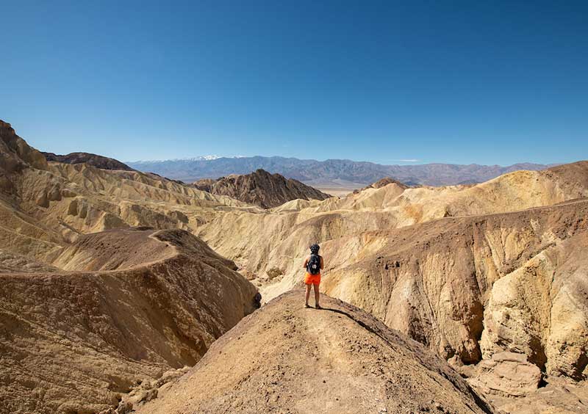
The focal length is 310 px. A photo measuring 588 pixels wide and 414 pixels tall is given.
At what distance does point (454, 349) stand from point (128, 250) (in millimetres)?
27204

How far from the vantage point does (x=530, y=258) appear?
62.4ft

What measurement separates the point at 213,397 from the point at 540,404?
13720 mm

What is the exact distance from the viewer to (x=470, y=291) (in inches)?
749

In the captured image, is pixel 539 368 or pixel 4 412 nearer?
pixel 4 412

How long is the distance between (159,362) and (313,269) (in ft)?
38.1

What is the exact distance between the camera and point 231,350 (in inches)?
354

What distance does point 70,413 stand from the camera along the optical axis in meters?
10.4

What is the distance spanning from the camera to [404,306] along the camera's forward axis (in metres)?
19.0

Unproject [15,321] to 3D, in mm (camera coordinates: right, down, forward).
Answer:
(-10486, 4308, 11602)

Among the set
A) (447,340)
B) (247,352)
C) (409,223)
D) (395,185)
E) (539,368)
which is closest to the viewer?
(247,352)

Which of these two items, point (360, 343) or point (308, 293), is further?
point (308, 293)

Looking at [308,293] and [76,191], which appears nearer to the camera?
[308,293]

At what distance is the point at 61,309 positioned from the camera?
13555mm

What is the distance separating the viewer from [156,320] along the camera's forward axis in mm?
18219

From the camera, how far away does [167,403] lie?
8375 millimetres

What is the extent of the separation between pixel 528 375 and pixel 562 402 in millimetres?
1729

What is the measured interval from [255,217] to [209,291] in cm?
3379

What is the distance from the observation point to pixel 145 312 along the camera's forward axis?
1792 centimetres

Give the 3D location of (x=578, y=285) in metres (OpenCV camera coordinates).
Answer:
(14.26, 3.93, 15.45)

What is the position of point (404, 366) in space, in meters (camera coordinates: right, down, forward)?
(2.63, 3.80, 7.31)

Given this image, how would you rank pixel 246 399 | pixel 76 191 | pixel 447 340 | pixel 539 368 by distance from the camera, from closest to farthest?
pixel 246 399, pixel 539 368, pixel 447 340, pixel 76 191

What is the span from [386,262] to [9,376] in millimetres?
19604
